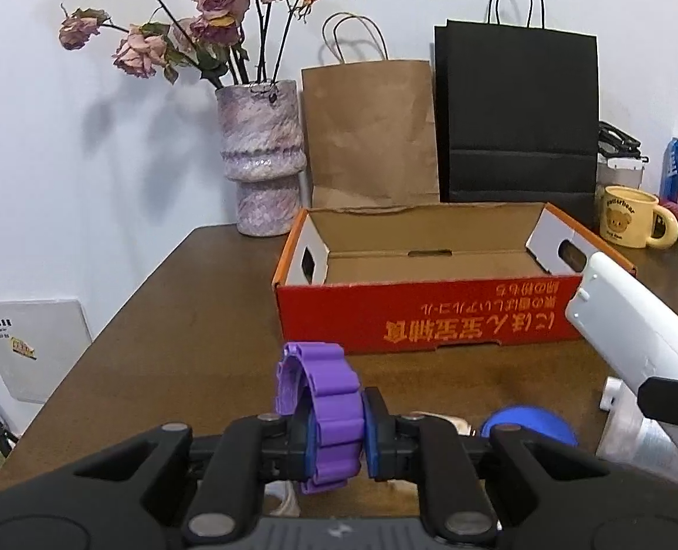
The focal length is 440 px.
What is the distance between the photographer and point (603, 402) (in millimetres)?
278

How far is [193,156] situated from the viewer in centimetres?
75.4

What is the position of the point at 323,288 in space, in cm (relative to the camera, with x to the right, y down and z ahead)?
(-1.2, 1.1, 35.1)

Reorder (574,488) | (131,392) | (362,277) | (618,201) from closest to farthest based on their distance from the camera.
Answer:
1. (574,488)
2. (131,392)
3. (362,277)
4. (618,201)

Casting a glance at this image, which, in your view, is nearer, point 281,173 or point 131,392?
point 131,392

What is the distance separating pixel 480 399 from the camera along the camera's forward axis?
12.42 inches

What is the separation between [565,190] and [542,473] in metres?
0.675

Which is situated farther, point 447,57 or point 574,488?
point 447,57

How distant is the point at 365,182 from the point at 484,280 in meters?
0.389

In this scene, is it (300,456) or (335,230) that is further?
(335,230)

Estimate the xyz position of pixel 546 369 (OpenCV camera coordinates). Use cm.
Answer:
(17.8, 8.0, 33.8)

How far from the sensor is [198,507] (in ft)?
0.202

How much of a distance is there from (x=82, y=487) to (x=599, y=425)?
12.87 inches

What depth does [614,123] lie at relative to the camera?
69.0 centimetres

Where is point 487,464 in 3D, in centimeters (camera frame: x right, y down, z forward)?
(3.5, 4.4, 9.1)

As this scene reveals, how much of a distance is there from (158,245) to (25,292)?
43.4cm

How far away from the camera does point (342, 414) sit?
12.3 centimetres

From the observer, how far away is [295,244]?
0.450 metres

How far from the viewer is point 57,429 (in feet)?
0.977

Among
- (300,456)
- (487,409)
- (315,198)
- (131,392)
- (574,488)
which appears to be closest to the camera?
(574,488)

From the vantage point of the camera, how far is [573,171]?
2.031ft

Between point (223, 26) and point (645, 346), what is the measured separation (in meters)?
0.549

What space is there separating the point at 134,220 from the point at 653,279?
0.904 metres
